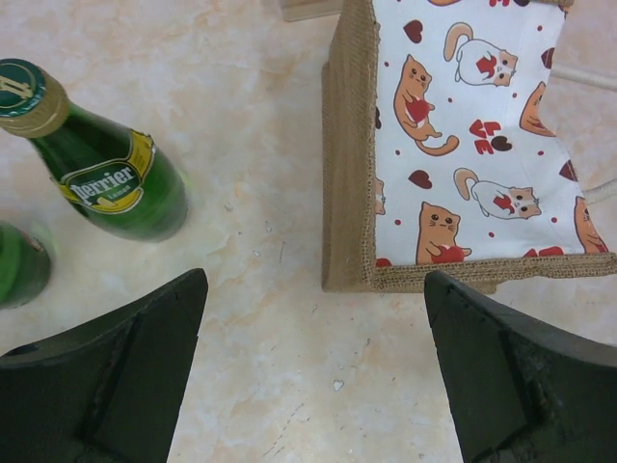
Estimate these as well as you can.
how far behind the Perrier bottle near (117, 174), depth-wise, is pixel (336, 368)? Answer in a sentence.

My estimate is 11.4 centimeters.

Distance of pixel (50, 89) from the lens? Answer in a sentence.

I'd say 14.6 centimeters.

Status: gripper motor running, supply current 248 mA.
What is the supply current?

The supply current is 248 mA.

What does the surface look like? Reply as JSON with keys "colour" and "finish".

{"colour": "beige", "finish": "marbled"}

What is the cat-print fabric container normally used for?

It is normally used for storing or carrying small items.

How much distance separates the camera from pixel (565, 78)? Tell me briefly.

40.0 centimeters.

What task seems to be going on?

Handling items on a surface

